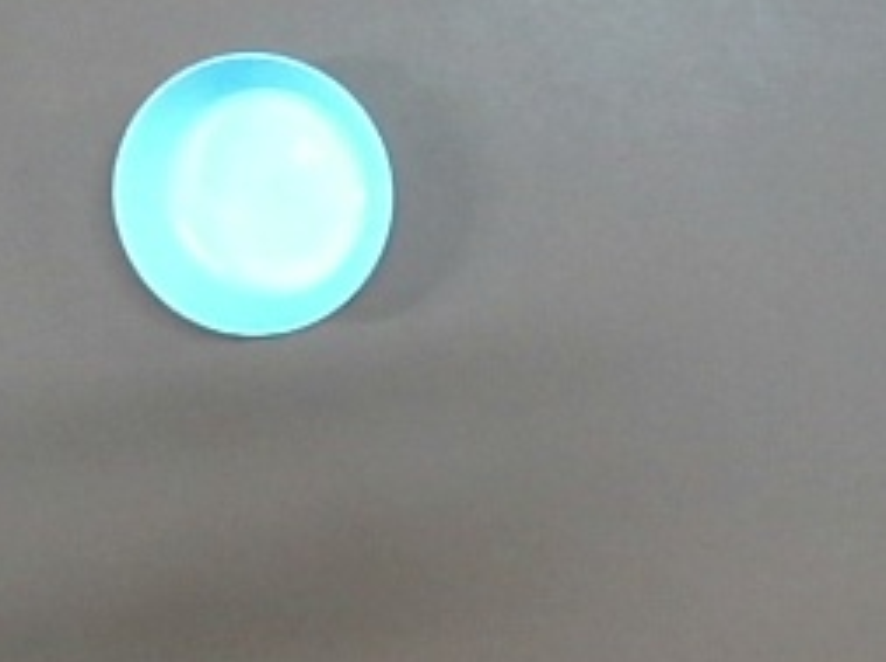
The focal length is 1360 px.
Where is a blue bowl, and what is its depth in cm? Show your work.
Location: (253, 197)
Edges: (252, 54), (252, 334)
Size in pixels = 334 - 54 = 280 px
True size ≈ 12.0 cm
Distance = focal length × true size / size in pixels = 1360 × 12.0 / 280 = 58.3 cm
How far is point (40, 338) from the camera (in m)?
0.62
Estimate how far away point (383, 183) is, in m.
0.58
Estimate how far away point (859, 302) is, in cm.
60.5
